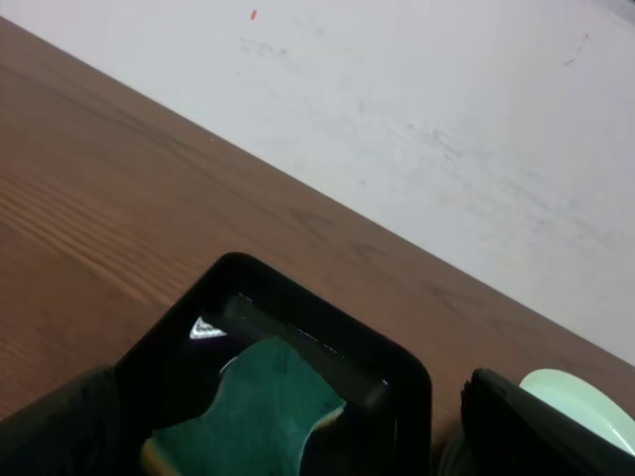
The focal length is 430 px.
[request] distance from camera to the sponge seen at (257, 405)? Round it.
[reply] 0.25 m
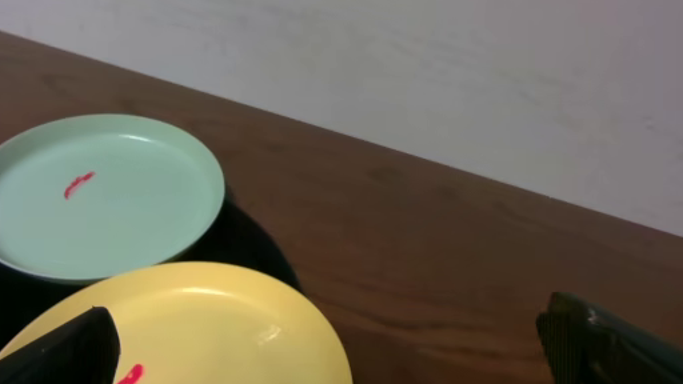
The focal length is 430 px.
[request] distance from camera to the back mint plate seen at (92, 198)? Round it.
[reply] 0.33 m
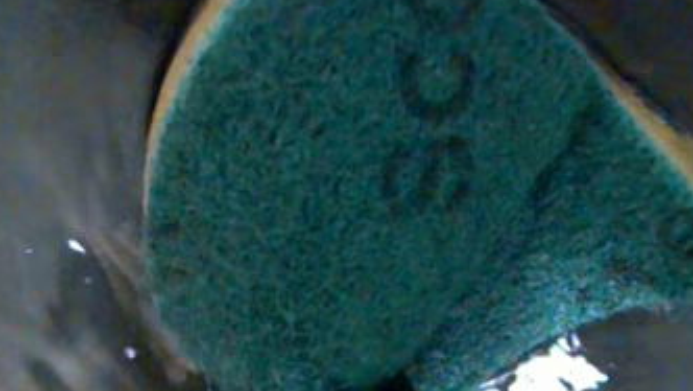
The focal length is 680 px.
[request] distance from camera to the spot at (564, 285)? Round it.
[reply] 0.10 m
